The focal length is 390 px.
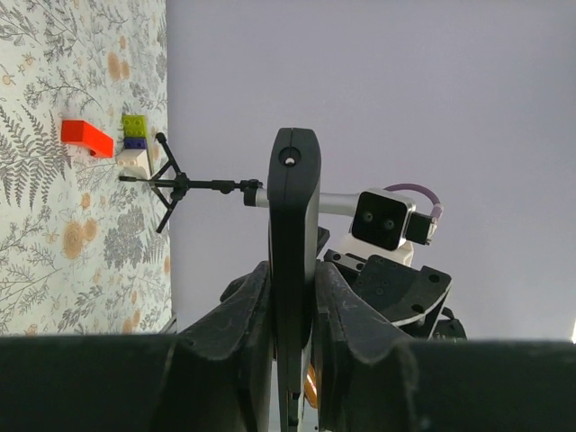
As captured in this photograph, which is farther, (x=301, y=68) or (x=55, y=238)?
(x=301, y=68)

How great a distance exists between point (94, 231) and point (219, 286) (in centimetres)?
40.2

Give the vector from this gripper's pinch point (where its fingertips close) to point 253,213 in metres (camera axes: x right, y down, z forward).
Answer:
(-0.080, -0.025, 0.714)

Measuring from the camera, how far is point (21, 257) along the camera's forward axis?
1.241 ft

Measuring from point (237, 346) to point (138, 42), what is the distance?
0.706 meters

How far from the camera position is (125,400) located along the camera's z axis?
31mm

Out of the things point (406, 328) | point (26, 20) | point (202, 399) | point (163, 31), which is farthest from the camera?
point (163, 31)

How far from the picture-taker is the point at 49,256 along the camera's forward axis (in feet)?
1.385

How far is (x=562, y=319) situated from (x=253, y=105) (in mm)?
868

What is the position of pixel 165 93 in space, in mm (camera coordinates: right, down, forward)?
(-248, -249, 795)

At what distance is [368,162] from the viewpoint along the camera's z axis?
846 mm

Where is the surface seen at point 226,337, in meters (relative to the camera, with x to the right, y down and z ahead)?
(-0.012, 0.023, 0.074)

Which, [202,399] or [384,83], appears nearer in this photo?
[202,399]

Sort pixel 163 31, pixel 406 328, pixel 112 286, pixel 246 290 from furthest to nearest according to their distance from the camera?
pixel 163 31 → pixel 112 286 → pixel 406 328 → pixel 246 290

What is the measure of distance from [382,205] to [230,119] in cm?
60.7

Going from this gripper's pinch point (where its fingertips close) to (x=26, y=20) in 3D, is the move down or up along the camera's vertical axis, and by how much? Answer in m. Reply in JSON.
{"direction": "up", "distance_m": 0.210}

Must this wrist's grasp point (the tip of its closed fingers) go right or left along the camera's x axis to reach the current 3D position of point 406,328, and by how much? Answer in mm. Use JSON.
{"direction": "right", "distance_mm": 68}

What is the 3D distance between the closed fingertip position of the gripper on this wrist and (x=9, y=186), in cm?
34.0

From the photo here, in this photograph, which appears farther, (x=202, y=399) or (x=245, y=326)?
(x=245, y=326)

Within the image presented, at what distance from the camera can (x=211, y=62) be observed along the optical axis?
0.828 meters

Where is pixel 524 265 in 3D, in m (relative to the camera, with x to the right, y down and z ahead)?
(0.543, 0.113, 0.860)

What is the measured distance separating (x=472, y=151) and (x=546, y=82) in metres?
0.214

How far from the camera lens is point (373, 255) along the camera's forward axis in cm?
28.4

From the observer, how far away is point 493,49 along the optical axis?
0.807 metres

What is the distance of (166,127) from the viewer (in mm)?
808

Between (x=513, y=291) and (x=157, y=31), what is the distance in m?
0.940

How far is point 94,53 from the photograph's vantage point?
20.17 inches
